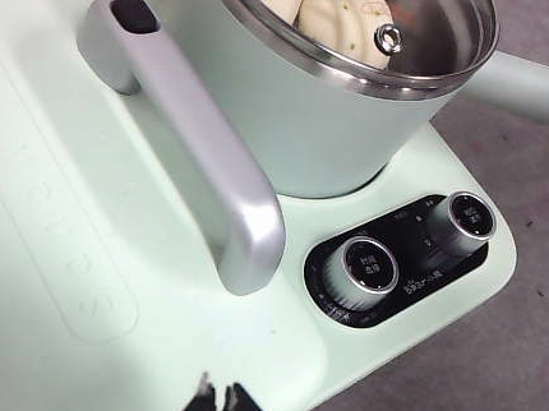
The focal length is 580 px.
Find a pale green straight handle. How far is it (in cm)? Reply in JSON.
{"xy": [527, 88], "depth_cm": 33.3}
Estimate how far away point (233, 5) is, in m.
0.249
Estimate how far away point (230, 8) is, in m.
0.250
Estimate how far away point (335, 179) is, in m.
0.309
